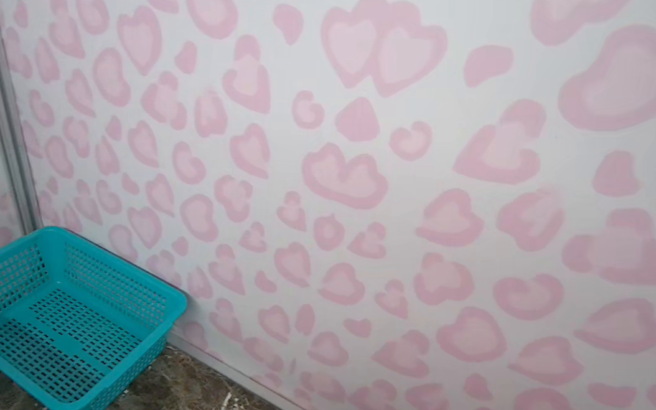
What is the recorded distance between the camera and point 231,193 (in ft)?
1.880

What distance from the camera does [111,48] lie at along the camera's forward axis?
22.02 inches

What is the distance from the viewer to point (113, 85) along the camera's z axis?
0.577 meters

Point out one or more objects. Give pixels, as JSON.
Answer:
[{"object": "empty teal mesh basket", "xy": [54, 236]}]

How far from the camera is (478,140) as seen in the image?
1.486 feet

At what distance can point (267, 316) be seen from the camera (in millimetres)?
627

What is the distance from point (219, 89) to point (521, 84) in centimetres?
31.5

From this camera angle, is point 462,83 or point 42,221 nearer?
point 462,83

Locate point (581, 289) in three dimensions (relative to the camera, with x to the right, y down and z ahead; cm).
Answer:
(23.8, 8.2, 46.5)

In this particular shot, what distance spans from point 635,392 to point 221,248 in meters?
0.498

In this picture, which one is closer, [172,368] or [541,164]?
[541,164]

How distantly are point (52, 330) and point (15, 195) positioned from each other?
0.872 ft

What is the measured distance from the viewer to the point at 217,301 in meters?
0.654

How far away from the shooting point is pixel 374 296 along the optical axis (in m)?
0.548

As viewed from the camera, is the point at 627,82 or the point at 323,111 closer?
the point at 627,82

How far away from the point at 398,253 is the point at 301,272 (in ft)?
0.438

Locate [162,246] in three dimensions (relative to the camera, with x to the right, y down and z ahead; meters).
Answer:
(-0.277, 0.062, 0.656)

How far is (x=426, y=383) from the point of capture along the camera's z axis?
1.857 feet
